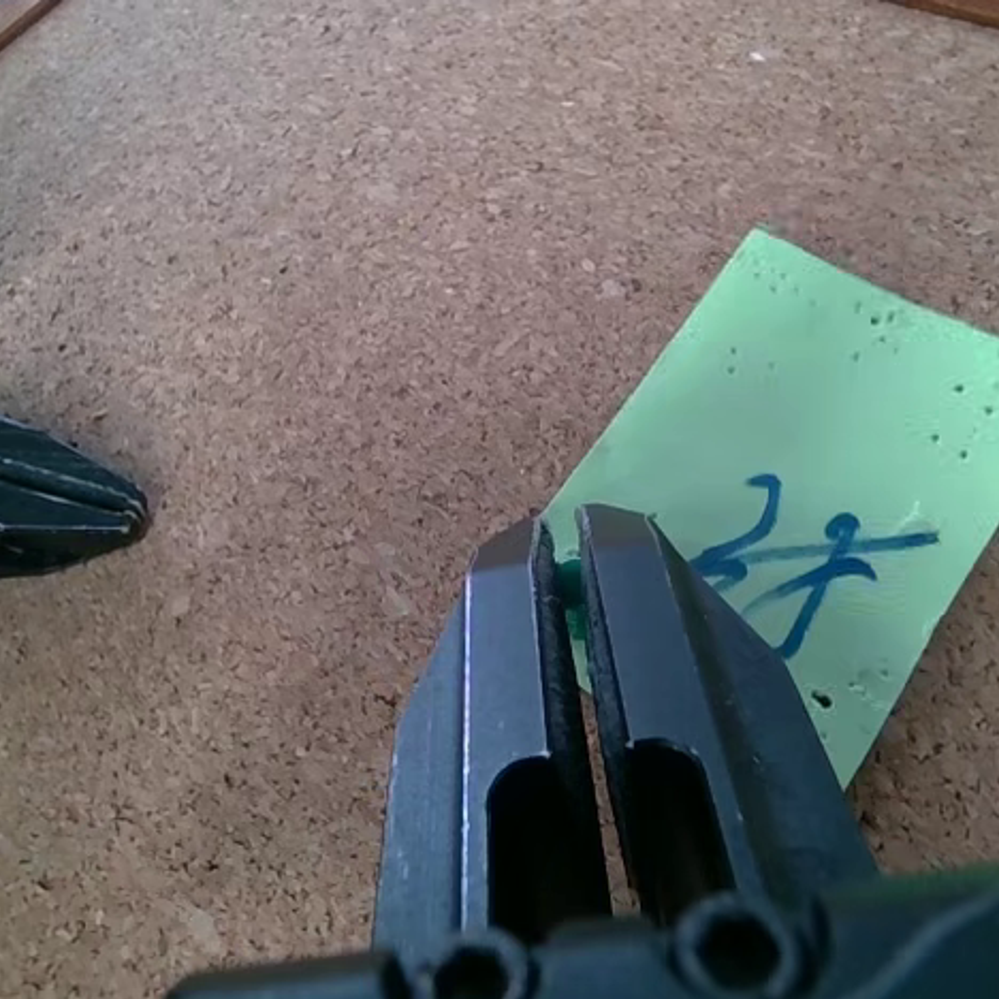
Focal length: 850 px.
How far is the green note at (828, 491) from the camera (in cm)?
11.9
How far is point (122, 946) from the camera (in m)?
0.111
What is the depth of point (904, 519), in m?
0.115
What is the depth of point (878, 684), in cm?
10.6
